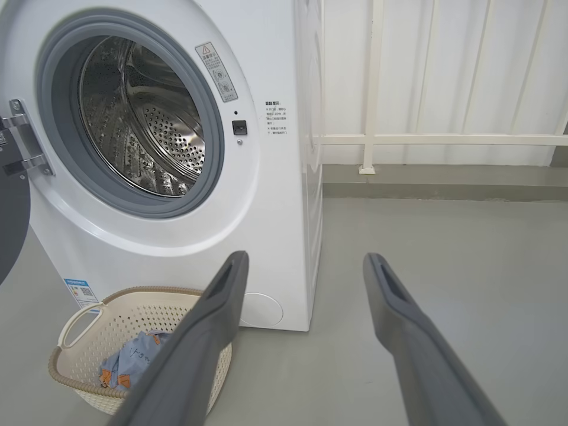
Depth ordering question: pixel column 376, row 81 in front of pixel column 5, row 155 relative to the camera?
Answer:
No
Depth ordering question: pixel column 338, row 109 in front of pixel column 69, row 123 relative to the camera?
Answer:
No
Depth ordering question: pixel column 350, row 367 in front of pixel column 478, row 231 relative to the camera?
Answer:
Yes
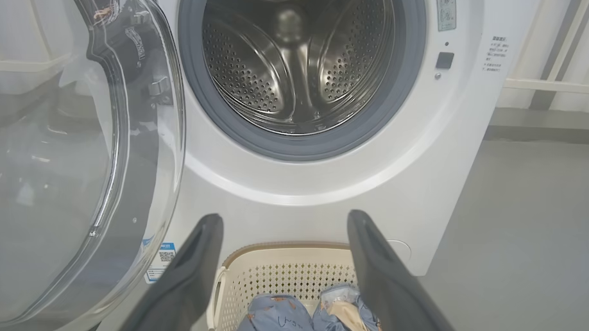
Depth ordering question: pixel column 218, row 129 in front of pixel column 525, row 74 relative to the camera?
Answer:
Yes
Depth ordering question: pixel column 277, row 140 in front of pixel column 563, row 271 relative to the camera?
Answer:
Yes
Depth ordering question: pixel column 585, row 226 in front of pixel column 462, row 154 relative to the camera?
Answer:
No
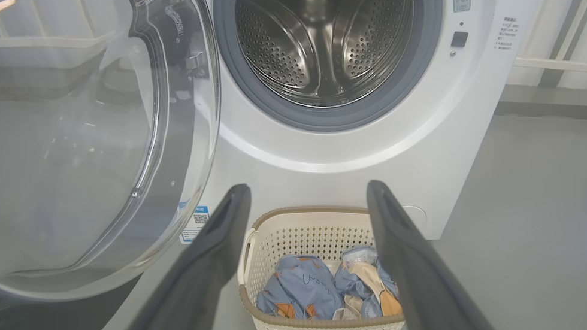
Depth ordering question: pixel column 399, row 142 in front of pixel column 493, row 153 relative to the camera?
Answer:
Yes
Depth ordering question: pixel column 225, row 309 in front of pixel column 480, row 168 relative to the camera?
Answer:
Yes
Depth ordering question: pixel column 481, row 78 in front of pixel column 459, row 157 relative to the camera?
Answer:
Yes
